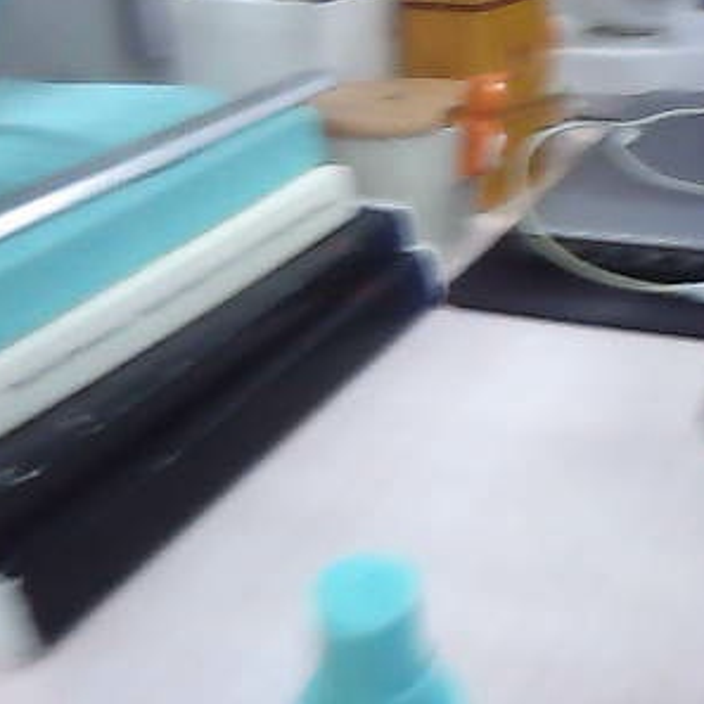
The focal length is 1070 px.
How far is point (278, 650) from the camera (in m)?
0.318
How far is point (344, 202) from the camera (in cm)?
50.3
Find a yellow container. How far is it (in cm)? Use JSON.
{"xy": [475, 15], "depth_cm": 60.8}
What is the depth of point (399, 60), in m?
0.643
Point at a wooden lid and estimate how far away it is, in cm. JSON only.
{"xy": [380, 110], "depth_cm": 55.5}
